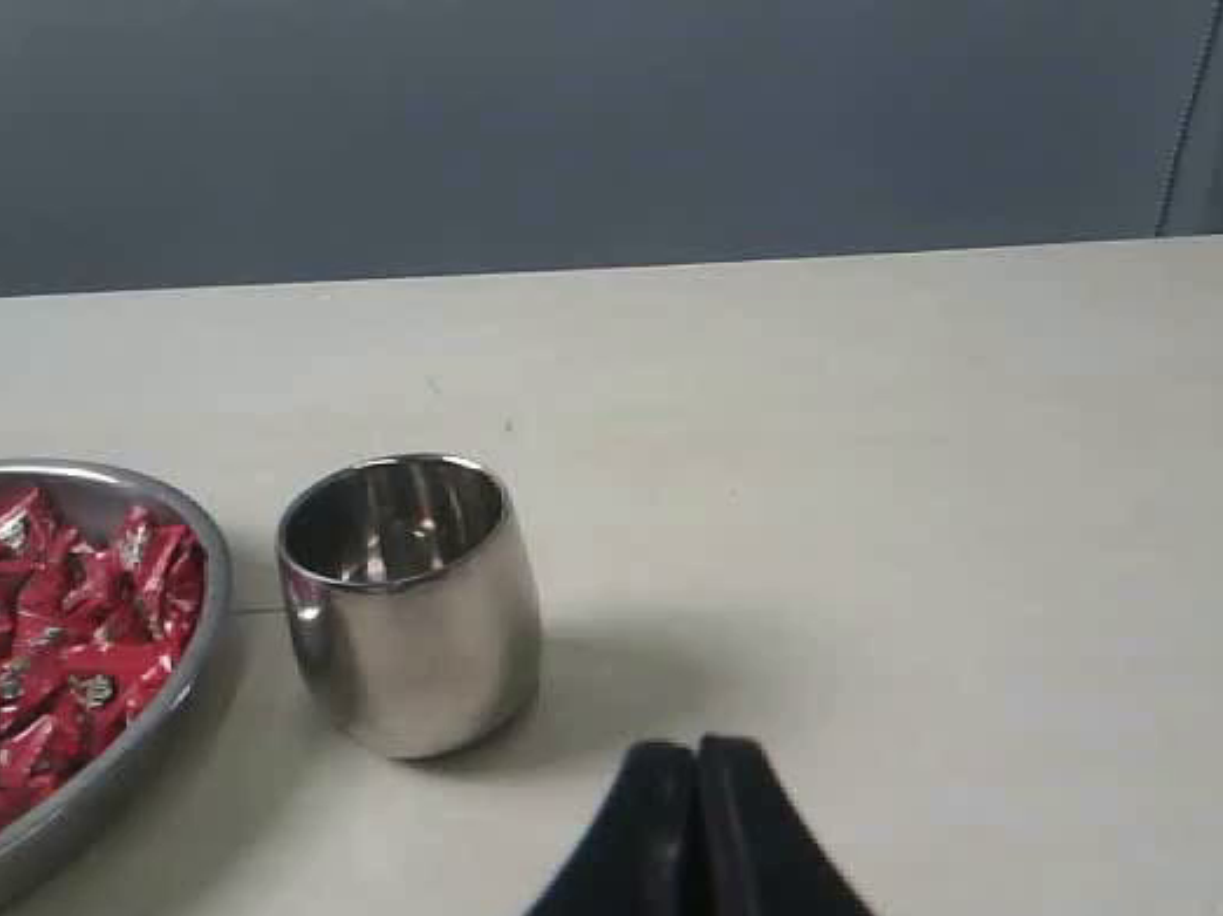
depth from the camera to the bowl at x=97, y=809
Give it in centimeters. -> About 31.9 cm.
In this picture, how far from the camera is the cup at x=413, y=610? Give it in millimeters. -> That's 316 mm.
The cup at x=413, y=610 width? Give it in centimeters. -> About 7.0 cm.
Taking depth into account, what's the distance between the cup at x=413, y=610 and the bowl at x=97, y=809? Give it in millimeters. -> Around 102 mm, point to point.
